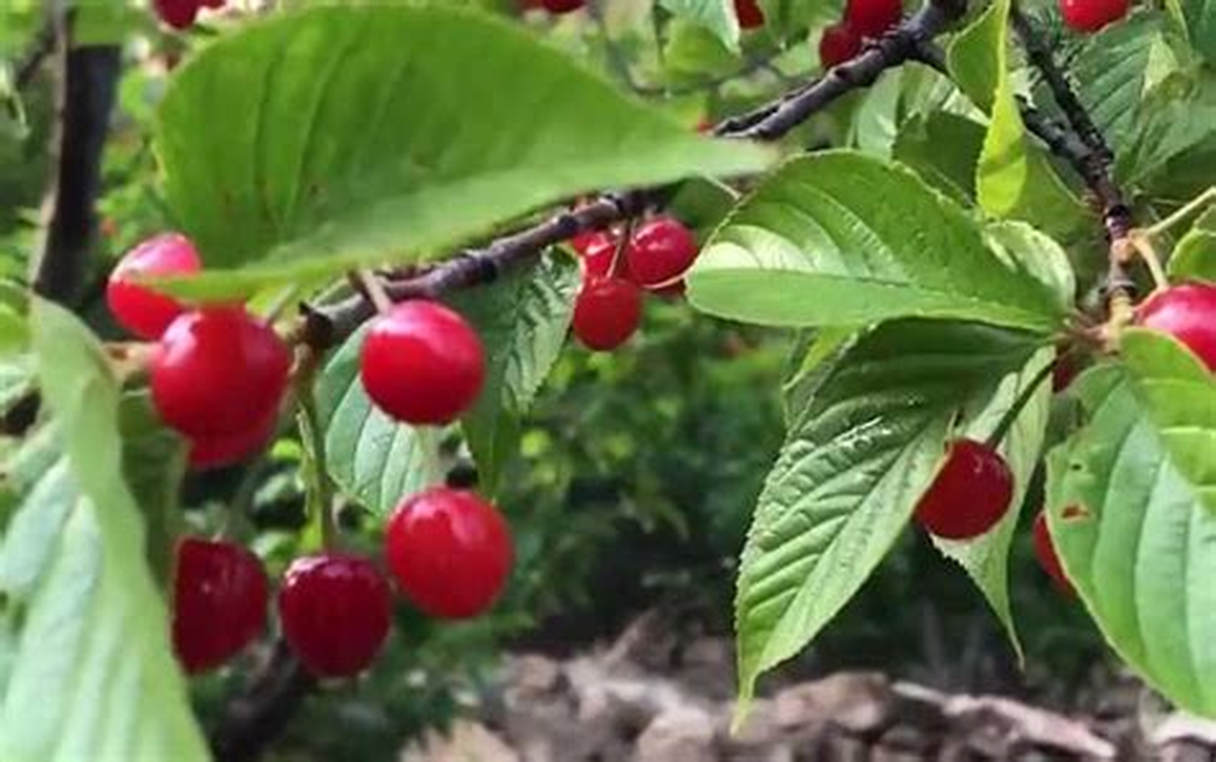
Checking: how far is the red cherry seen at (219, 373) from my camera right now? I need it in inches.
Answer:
17.0 inches.
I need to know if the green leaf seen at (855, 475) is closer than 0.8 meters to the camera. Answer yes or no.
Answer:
Yes.
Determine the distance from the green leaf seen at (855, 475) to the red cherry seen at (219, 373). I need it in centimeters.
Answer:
15.1 centimeters.
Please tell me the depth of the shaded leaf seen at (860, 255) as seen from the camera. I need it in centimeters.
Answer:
52.3 centimeters.
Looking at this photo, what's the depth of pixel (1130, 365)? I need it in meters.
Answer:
0.509 meters.
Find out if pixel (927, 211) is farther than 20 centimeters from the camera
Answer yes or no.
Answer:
Yes.
